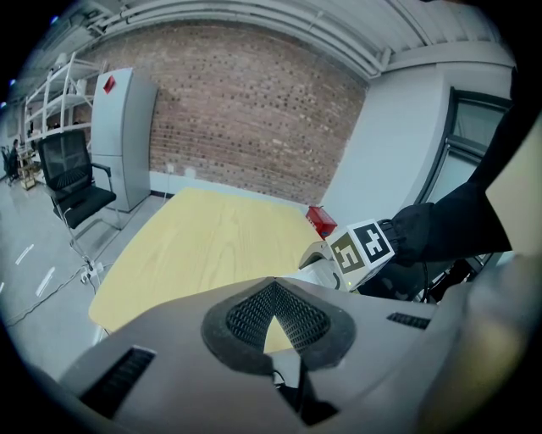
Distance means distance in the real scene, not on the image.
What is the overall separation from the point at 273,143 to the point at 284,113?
1.307 feet

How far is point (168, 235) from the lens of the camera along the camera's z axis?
292 millimetres

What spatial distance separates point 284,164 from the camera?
1.623 m

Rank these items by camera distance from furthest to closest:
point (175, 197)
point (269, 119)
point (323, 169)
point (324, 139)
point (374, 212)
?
point (323, 169) > point (324, 139) > point (269, 119) > point (374, 212) > point (175, 197)

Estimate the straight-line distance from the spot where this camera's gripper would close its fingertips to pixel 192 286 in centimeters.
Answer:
22.4

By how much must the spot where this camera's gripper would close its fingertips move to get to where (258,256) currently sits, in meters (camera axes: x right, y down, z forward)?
(-0.044, 0.059, 0.229)

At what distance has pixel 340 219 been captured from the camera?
5.178 feet

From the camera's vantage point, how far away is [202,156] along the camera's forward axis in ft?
4.563

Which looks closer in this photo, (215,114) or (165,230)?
(165,230)

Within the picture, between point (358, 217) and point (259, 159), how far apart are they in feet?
4.537

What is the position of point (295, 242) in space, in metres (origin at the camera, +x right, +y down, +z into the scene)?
(0.079, 0.094, 0.428)

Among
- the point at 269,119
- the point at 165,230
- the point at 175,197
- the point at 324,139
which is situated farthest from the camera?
the point at 324,139

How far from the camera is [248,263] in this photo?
1.022 ft

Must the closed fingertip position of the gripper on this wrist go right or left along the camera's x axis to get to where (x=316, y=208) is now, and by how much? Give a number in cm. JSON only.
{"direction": "right", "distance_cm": 51.3}

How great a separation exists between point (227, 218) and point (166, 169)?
168.3 centimetres

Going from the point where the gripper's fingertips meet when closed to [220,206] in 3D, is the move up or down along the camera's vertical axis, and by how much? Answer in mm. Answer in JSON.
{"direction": "up", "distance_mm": 89}

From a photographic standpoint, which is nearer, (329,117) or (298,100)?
(298,100)

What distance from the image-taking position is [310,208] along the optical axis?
144.8cm

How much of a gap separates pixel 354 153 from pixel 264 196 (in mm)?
1387

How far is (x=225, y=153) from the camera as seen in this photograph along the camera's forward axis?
56.12 inches

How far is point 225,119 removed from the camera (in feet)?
3.994

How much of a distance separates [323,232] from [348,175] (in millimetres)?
890

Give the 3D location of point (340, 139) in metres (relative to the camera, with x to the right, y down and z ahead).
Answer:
(0.951, -1.066, 1.511)

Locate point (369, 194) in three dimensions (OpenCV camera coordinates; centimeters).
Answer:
(106.9, -22.9, 119.2)

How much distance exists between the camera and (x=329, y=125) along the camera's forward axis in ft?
4.587

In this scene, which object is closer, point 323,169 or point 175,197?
point 175,197

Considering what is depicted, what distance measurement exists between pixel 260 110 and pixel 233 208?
138.2cm
